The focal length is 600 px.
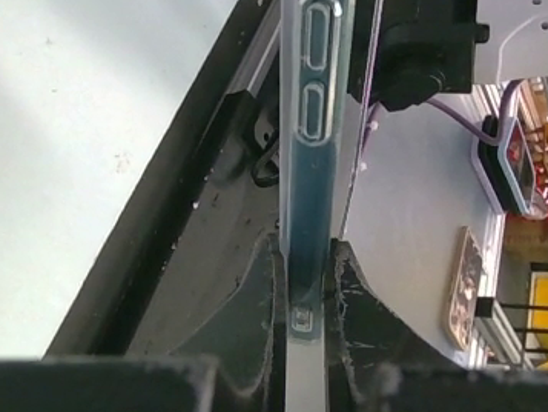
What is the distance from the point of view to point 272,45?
452mm

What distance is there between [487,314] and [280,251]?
0.720 metres

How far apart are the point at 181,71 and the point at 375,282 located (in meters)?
0.287

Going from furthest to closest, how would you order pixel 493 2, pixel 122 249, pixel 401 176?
pixel 401 176 > pixel 493 2 > pixel 122 249

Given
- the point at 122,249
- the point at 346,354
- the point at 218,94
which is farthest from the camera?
the point at 218,94

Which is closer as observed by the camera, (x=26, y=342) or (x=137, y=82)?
(x=26, y=342)

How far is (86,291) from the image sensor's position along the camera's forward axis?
31.7 cm

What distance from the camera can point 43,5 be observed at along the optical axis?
302 millimetres

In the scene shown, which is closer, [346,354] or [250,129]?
[346,354]

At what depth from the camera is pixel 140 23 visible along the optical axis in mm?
352

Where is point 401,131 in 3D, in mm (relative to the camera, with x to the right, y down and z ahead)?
(136, -79, 627)

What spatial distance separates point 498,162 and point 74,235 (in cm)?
64.9

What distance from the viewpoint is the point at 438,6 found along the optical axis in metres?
0.380

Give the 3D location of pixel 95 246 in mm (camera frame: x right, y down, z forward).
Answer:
(-92, 21, 320)

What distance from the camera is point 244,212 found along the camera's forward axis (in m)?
0.415

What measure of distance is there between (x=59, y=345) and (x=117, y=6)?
7.23 inches

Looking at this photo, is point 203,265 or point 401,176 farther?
point 401,176

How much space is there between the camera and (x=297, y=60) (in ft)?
0.287

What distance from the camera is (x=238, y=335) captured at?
0.289ft

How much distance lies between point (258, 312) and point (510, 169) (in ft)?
2.597

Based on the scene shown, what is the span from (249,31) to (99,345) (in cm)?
24.2

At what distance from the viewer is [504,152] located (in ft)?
2.607

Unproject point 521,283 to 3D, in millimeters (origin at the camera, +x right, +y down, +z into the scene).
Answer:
(1612, 506, 3825)
